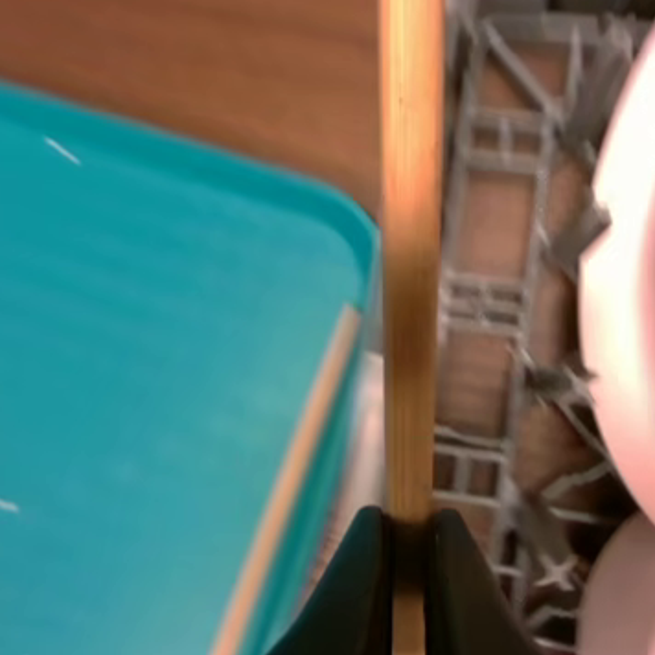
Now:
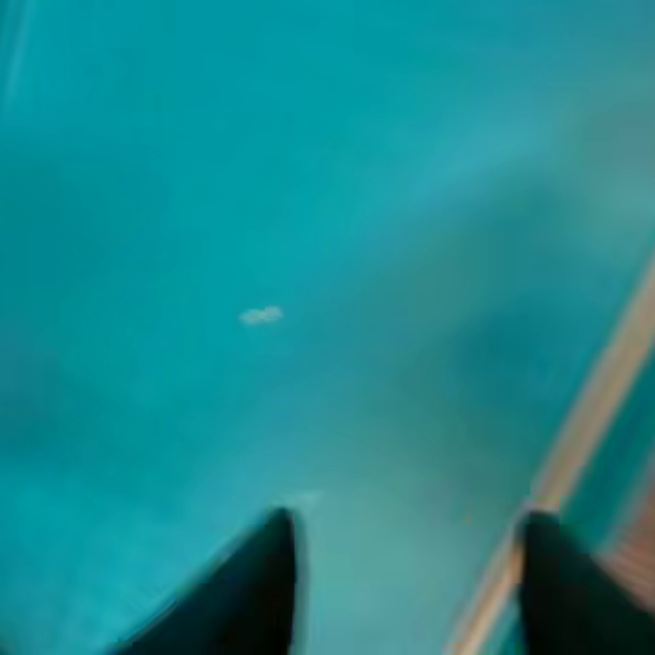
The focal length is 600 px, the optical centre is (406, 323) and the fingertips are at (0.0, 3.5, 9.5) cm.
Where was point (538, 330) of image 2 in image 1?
[218, 503]
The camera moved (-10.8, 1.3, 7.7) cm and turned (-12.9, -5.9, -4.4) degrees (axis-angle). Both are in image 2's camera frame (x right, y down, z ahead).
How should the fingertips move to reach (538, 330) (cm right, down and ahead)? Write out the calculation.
Match in image 1: (218, 503)
Lens distortion: small
Corrected for the turn = (218, 503) rotated by (12.9, 5.9, 4.4) degrees = (282, 349)
Shift in x = 282 − 538 = -256 px
Pixels from centre = 282 − 406 = -124 px
Depth = (focal length × move right − pixels from centre × move ahead) ÷ shift = (600 × (-10.8) − (-124) × 7.7) ÷ (-256) = (-6480 − (-954.8)) ÷ (-256) = -5525.2 ÷ (-256) = 21.6 cm
Right of the camera = (x − centre x) × depth ÷ focal length = (538 − 406) × 21.6 ÷ 600 = 4.8 cm
Down from the camera = (y − centre y) × depth ÷ focal length = (330 − 323) × 21.6 ÷ 600 = 0.3 cm
From the fingertips = (right, down, depth) − fingertips = (4.8, 0.3, 21.6) − (0.0, 3.5, 9.5) = (4.8, -3.2, 12.1) cm
Between the fingers? no
